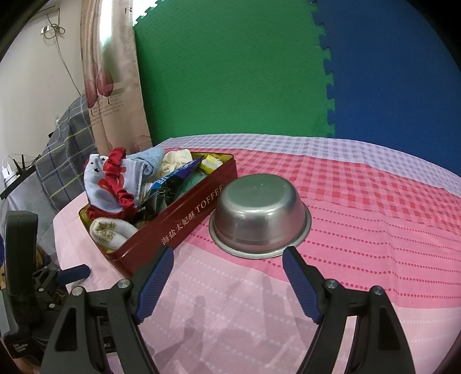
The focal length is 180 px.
1. I'm about to grab the upturned steel bowl at (261, 213). How wide is it? No need to be exact. Answer in a sentence.
From the image, the width of the upturned steel bowl at (261, 213) is estimated at 11cm.
2. In the actual world, the light blue cloth at (150, 158) is how far from the upturned steel bowl at (261, 213)? No need to be exact. Answer in a sentence.
The light blue cloth at (150, 158) and the upturned steel bowl at (261, 213) are 19cm apart.
3. What depth does the camera see the light blue cloth at (150, 158) at? No need to be exact. Answer in a sentence.
From the look of it, the light blue cloth at (150, 158) is 25cm from the camera.
